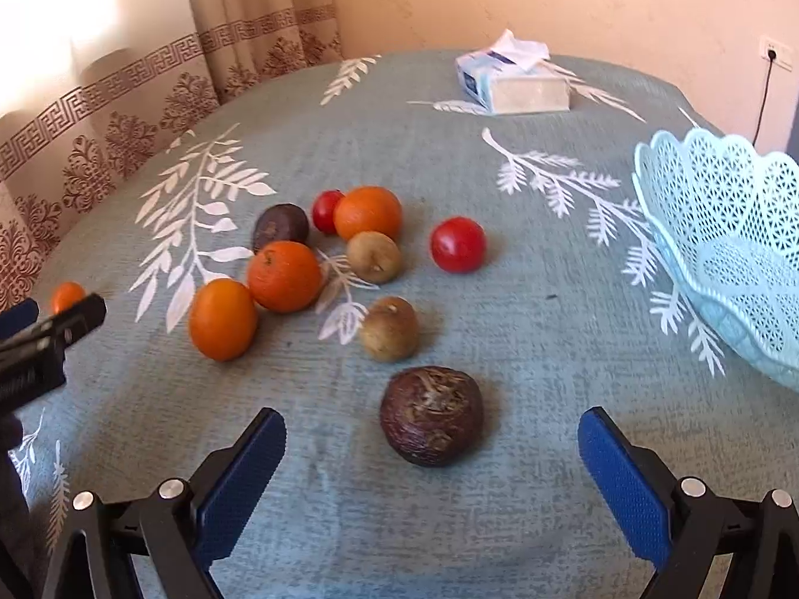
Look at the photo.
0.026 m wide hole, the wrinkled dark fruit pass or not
No.

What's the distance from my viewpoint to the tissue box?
Around 0.299 m.

